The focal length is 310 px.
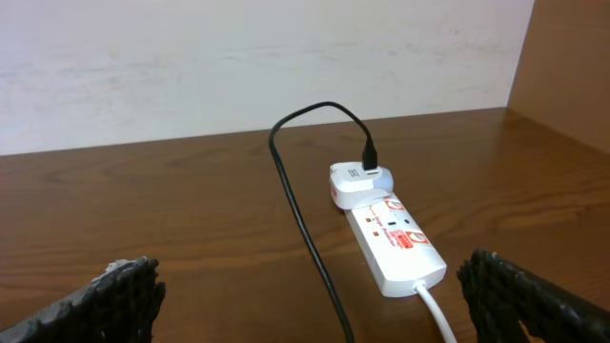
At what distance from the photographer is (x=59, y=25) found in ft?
1.56

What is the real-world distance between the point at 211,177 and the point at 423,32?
461 mm

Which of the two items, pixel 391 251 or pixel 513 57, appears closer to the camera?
pixel 391 251

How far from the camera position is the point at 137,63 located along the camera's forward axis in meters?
0.52

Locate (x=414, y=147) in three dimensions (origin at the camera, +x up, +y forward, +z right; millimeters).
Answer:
(39, 521, 189)

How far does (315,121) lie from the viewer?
24.52 inches

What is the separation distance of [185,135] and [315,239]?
0.38 meters

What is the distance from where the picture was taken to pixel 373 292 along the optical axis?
0.911 ft

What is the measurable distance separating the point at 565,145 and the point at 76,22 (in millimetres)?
814

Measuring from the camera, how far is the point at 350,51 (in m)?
0.57

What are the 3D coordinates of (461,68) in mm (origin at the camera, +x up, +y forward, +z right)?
(204, 616, 320)

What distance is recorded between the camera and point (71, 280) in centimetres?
30.9

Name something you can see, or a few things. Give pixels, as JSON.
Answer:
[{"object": "cable", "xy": [299, 214]}]

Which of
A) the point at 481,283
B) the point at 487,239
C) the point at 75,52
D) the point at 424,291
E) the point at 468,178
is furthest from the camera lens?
the point at 75,52

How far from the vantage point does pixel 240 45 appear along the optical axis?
20.95 inches

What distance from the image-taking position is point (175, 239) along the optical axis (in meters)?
0.35

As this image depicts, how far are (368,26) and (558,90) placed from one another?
0.37 meters

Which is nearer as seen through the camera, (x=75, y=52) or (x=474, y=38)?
(x=75, y=52)
